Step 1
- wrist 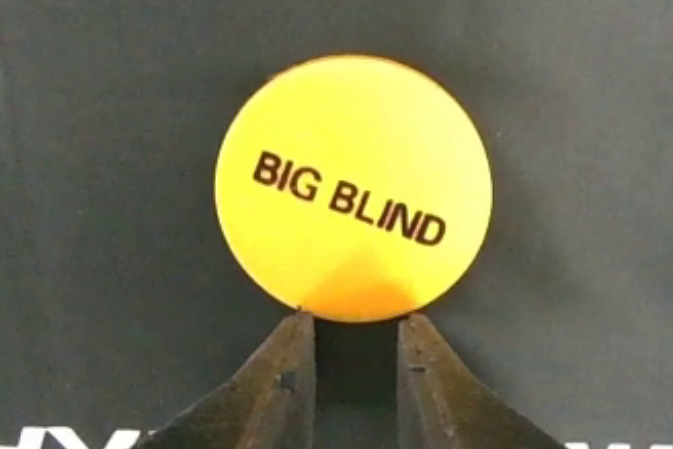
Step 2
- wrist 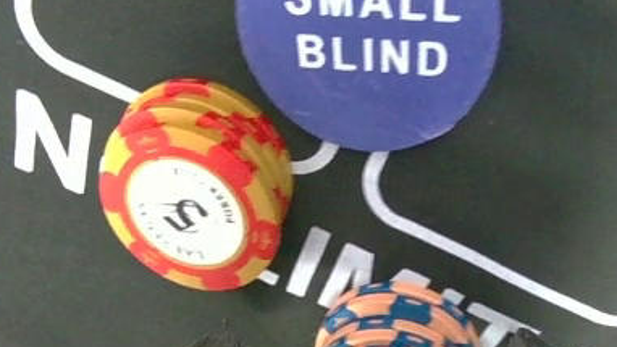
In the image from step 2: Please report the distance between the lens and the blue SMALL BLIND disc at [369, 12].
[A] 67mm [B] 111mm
[B] 111mm
